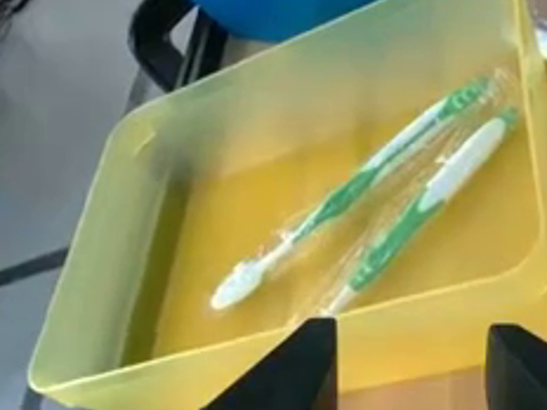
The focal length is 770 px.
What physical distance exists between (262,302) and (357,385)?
90 mm

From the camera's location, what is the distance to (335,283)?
14.98 inches

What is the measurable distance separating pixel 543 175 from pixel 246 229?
8.22 inches

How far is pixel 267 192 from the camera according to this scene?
459 mm

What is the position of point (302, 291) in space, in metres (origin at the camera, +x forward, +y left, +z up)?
(0.394, -0.016, -0.045)

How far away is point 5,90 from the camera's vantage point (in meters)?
3.388

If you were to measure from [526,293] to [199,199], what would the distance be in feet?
0.898

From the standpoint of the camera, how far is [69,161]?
2644 millimetres

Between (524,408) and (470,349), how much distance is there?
215 mm

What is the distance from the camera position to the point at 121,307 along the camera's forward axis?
1.424ft

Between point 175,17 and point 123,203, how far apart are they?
21.6 cm

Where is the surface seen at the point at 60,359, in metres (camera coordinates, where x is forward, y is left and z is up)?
(0.390, 0.105, -0.077)

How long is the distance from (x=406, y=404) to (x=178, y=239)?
0.682 ft

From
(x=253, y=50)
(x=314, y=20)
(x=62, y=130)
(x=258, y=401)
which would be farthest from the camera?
(x=62, y=130)

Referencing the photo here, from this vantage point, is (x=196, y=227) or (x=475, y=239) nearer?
(x=475, y=239)

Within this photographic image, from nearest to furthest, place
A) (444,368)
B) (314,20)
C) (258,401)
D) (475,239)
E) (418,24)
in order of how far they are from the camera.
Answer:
(258,401) → (444,368) → (475,239) → (418,24) → (314,20)

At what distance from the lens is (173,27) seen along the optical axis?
0.621m

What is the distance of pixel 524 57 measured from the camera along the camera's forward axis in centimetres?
31.0

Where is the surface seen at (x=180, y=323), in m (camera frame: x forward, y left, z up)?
(0.432, 0.051, -0.067)

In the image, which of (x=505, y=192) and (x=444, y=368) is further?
(x=505, y=192)

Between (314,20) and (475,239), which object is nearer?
(475,239)

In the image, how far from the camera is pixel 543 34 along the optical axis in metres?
0.389

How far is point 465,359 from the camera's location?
30.2cm
